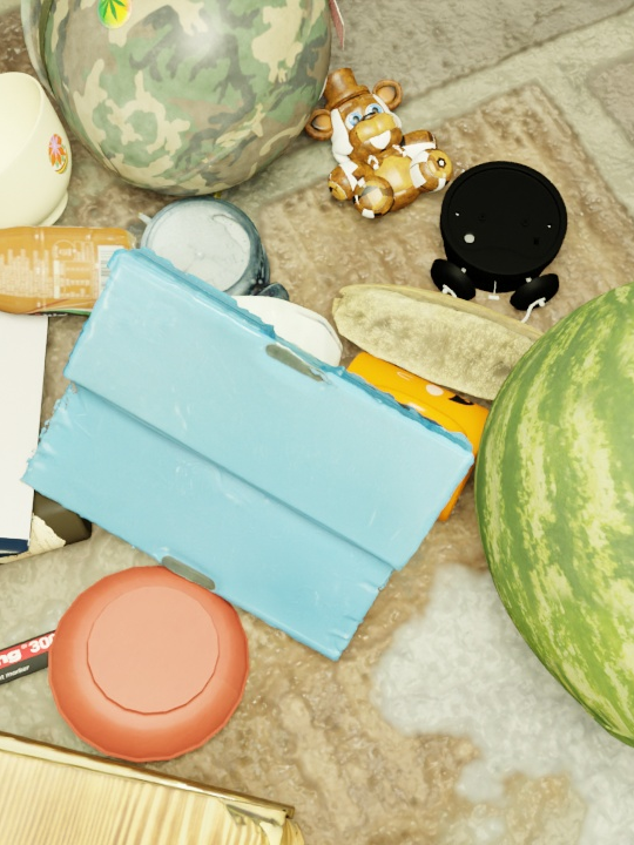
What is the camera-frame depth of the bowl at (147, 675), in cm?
65.5
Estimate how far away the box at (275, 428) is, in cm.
63.5
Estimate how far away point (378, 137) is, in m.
0.740
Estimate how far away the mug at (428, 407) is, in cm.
68.1
